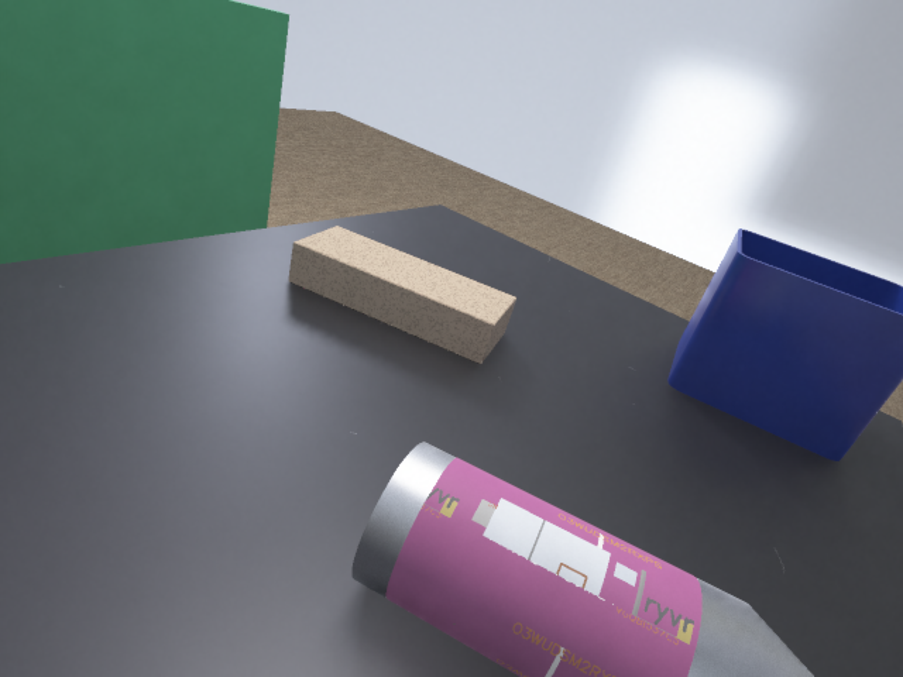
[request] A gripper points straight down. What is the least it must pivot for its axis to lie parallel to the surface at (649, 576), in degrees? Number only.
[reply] 89
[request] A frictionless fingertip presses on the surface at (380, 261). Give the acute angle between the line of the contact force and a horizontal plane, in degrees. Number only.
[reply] 90
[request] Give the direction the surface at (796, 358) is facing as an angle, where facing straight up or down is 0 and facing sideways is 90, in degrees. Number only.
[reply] 90
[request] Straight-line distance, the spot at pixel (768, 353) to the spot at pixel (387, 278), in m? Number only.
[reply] 0.287
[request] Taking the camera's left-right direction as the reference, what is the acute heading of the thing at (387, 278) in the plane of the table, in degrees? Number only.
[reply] 22
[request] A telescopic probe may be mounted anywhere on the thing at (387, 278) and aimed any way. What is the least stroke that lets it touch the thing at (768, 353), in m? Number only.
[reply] 0.141
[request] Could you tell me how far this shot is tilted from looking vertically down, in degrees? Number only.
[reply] 62
